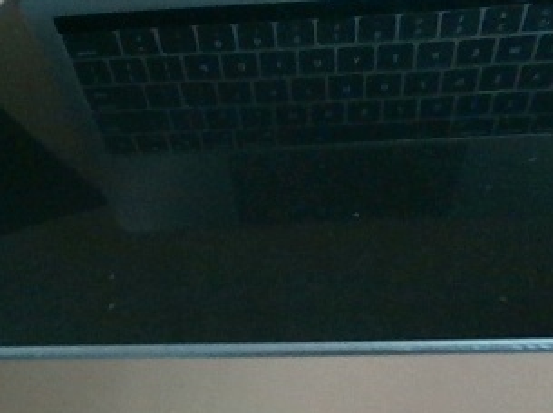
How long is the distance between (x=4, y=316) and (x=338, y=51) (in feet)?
0.48

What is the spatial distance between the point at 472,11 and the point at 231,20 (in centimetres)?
9.0

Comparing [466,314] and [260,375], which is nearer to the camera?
[466,314]

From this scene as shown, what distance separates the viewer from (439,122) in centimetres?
20.7

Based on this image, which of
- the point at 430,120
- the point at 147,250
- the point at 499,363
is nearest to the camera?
the point at 147,250

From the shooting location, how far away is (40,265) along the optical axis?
169 millimetres

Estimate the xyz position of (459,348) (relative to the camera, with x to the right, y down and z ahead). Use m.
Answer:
(0.036, 0.028, 0.144)

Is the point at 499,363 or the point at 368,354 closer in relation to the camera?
the point at 368,354

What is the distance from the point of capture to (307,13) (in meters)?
0.27

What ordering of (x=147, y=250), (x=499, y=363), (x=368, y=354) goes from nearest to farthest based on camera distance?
1. (x=368, y=354)
2. (x=147, y=250)
3. (x=499, y=363)

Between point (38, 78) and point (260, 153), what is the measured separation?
9.8cm

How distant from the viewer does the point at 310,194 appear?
18.5cm

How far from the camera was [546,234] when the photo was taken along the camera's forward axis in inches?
6.57

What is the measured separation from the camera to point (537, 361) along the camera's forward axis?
1.299 feet

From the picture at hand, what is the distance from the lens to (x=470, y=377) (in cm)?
40.2

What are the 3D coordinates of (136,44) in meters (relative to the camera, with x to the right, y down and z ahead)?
(-0.053, -0.062, 0.262)

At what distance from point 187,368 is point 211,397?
2.5cm

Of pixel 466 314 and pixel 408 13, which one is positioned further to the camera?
pixel 408 13

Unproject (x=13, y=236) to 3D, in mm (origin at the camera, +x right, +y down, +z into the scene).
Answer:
(-69, 8, 178)

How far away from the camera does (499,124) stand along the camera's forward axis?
20.3 centimetres

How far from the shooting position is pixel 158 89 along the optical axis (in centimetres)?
23.4

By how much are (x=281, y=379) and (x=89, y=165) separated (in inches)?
9.51

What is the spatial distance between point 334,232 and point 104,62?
4.95 inches
